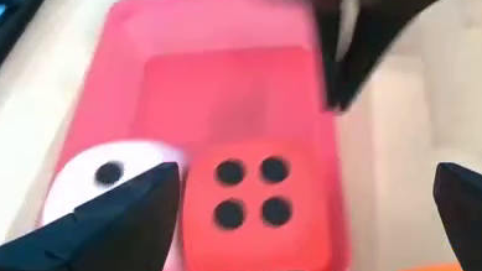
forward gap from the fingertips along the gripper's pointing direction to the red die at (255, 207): 89 millimetres
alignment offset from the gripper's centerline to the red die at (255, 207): Left 16 millimetres and down 68 millimetres
